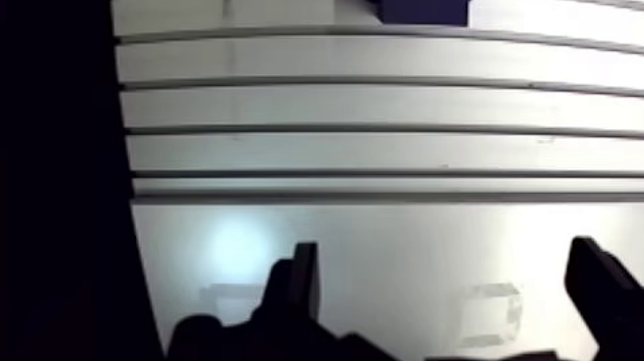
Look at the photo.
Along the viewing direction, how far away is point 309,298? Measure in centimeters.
Roughly 13.7 centimeters.
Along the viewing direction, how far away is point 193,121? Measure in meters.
Approximately 0.531 meters.
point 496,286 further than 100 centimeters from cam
no
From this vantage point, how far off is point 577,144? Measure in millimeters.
The camera is 527 millimeters from point 577,144.
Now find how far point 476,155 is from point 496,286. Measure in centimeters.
That's roughly 17.1 centimeters.
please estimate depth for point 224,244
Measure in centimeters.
Roughly 57.3 centimeters from the viewpoint.
